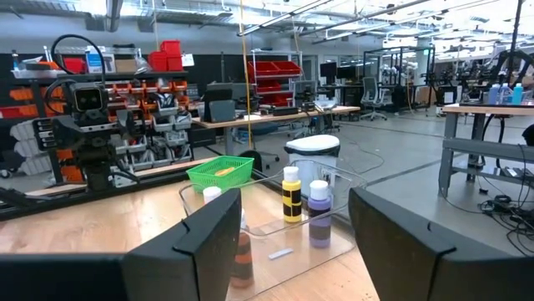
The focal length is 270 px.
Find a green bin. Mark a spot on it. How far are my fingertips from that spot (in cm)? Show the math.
Where the fingertips would meet: at (294, 198), depth ~ 10.9 cm
Green bin: at (219, 179), depth ~ 62.0 cm
Ahead = object depth - fingertip depth = 62.0 - 10.9 = 51.1 cm
Right of the fingertips ~ -12.4 cm
Down from the fingertips ~ 4.4 cm
Straight-line distance = sqrt(ahead**2 + right**2 + down**2) = sqrt(51.1**2 + (-12.4)**2 + 4.4**2) = 52.8 cm
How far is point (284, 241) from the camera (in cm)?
44.7
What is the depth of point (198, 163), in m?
0.851
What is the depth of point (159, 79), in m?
2.161
